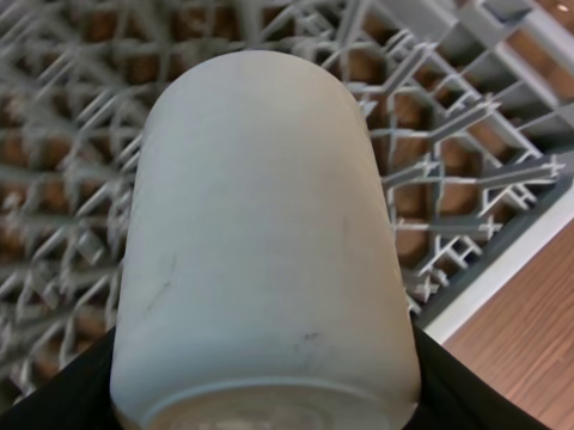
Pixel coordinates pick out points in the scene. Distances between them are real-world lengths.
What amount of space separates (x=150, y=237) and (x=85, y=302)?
0.281m

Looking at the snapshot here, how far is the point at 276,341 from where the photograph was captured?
0.201 ft

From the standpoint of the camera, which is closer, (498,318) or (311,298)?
(311,298)

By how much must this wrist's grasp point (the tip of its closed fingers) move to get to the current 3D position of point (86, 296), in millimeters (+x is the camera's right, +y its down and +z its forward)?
(-159, 34, 216)

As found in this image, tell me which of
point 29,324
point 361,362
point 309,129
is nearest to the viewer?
point 361,362

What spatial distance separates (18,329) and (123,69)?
0.237 meters

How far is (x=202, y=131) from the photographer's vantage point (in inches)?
3.36

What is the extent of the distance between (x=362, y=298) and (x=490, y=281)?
0.909 ft

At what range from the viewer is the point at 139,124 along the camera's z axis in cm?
31.3

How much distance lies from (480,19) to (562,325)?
0.825 ft

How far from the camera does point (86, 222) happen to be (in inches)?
12.26

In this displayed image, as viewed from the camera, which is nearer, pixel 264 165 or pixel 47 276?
pixel 264 165

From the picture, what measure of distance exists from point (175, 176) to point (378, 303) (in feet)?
0.159

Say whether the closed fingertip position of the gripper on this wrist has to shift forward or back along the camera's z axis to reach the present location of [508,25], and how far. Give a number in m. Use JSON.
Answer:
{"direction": "forward", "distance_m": 0.165}

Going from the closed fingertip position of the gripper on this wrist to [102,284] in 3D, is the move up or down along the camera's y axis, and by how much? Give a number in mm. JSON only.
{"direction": "down", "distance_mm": 24}

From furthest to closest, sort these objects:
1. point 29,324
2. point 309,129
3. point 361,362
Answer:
point 29,324
point 309,129
point 361,362

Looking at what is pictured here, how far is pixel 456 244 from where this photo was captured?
12.54 inches

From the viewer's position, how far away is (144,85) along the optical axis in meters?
0.316

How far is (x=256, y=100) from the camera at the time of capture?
88 mm

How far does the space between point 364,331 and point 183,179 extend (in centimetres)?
4.6

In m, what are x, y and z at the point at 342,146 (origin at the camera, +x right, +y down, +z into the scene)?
(0.013, -0.016, 0.091)

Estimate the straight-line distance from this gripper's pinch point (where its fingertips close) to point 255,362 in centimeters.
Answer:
3.7

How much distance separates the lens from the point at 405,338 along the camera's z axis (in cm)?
7.4

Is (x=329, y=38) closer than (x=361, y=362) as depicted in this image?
No

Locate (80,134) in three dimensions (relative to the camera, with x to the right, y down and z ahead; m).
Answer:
(-0.175, -0.068, 0.314)

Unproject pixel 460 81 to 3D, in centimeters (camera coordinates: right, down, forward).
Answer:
(13.7, -10.5, 31.6)

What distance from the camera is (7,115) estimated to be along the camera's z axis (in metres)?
0.311
